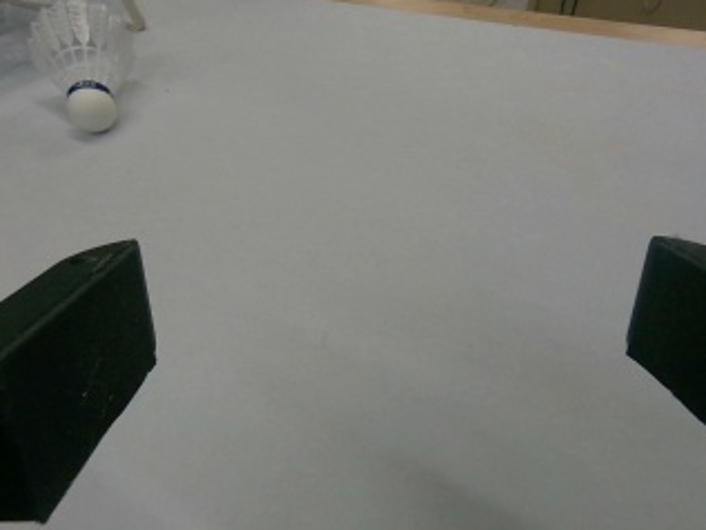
Q: Can you tell how far the point at x=655, y=232 is from the camera? Use a full sentence.
A: The distance between the lens and the point at x=655, y=232 is 20.5 centimetres.
Q: The point at x=136, y=295: less than 15 centimetres from camera?
A: Yes
Q: How much deeper does the point at x=110, y=152 sit in the image than the point at x=7, y=217? Use a full sentence.
A: Behind the point at x=7, y=217, at a greater camera distance, sits the point at x=110, y=152, by 3.8 centimetres.
Q: Which would the camera see as farther away: the point at x=103, y=506 or the point at x=317, y=248? Use a full sentence.
A: Looking at the point at x=103, y=506 and the point at x=317, y=248, the one further back is the point at x=317, y=248.
Q: For this image, determine the depth of the point at x=337, y=312. Use a full sentence.
A: From the look of it, the point at x=337, y=312 is 18.6 centimetres from the camera.
Q: What is the Euclidean distance between the point at x=7, y=217 and the point at x=317, y=248? Use a full sentence.
A: A string stretched from the point at x=7, y=217 to the point at x=317, y=248 would measure 16.1 centimetres.
Q: How far is the point at x=103, y=506 from the point at x=655, y=232? Use a full sentence.
A: Taking depth into account, the point at x=103, y=506 and the point at x=655, y=232 are 22.9 centimetres apart.
